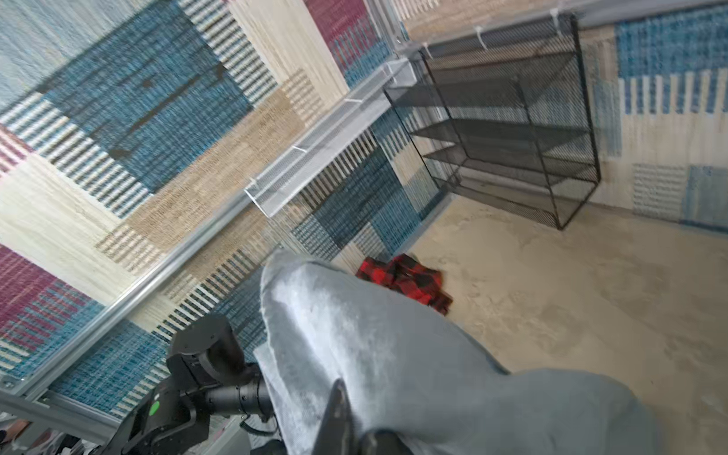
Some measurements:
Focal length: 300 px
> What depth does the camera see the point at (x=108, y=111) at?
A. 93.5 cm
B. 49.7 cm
B.
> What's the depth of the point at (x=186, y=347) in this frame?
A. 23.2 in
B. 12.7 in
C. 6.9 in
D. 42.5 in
B.
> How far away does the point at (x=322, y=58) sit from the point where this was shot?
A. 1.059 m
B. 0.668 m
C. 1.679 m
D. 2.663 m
B.
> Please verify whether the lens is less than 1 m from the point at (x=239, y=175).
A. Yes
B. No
A.
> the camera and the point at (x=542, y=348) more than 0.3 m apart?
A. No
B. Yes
B.
